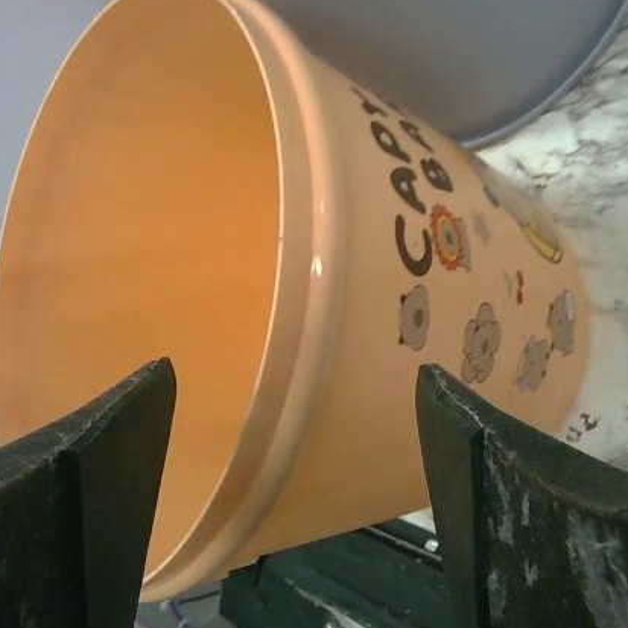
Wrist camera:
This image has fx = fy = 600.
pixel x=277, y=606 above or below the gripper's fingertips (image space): below
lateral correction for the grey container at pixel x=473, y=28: right
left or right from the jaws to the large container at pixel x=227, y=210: left
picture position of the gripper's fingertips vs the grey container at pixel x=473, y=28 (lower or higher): lower
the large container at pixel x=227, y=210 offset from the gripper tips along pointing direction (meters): 0.19
